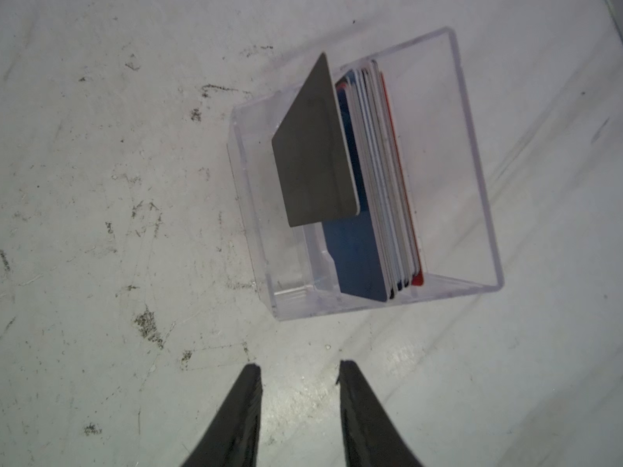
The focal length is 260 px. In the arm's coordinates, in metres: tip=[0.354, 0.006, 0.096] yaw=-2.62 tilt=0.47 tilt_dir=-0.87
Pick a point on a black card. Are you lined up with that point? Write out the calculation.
Black card: at (313, 149)
Spot straight below the gripper: (309, 309)
Gap right in the picture ≈ 0.004 m
Gap up in the picture ≈ 0.082 m
Picture right, in the arm's axes = (cos(yaw), sin(yaw)) = (cos(-2.62), sin(-2.62)) = (-0.867, -0.498)
Picture up, in the arm's axes = (-sin(yaw), cos(yaw)) = (0.498, -0.867)
Move = gap right × picture right + gap up × picture up = 0.004 × (-0.867, -0.498) + 0.082 × (0.498, -0.867) = (0.037, -0.073) m
Target = tip + move = (0.354, 0.006) + (0.037, -0.073) = (0.391, -0.067) m
Length of the move = √(0.037² + (-0.073)²) = 0.082 m
Lined up (within 0.02 m)? 0.082 ≥ 0.02, so no
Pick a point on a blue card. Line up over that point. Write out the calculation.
Blue card: at (357, 259)
Spot straight below the gripper: (309, 309)
Gap right in the picture ≈ 0.024 m
Gap up in the picture ≈ 0.037 m
Picture right, in the arm's axes = (cos(yaw), sin(yaw)) = (cos(-2.62), sin(-2.62)) = (-0.867, -0.498)
Picture up, in the arm's axes = (-sin(yaw), cos(yaw)) = (0.498, -0.867)
Move = gap right × picture right + gap up × picture up = 0.024 × (-0.867, -0.498) + 0.037 × (0.498, -0.867) = (-0.002, -0.044) m
Target = tip + move = (0.354, 0.006) + (-0.002, -0.044) = (0.352, -0.038) m
Length of the move = √((-0.002)² + (-0.044)²) = 0.044 m
Lined up before moving (within 0.02 m)? 0.044 ≥ 0.02, so no
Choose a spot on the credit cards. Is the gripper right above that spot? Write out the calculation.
Credit cards: at (377, 182)
Spot straight below the gripper: (309, 309)
Gap right in the picture ≈ 0.031 m
Gap up in the picture ≈ 0.068 m
Picture right, in the arm's axes = (cos(yaw), sin(yaw)) = (cos(-2.62), sin(-2.62)) = (-0.867, -0.498)
Picture up, in the arm's axes = (-sin(yaw), cos(yaw)) = (0.498, -0.867)
Move = gap right × picture right + gap up × picture up = 0.031 × (-0.867, -0.498) + 0.068 × (0.498, -0.867) = (0.007, -0.074) m
Target = tip + move = (0.354, 0.006) + (0.007, -0.074) = (0.361, -0.068) m
Length of the move = √(0.007² + (-0.074)²) = 0.074 m
Lined up (within 0.02 m)? 0.074 ≥ 0.02, so no
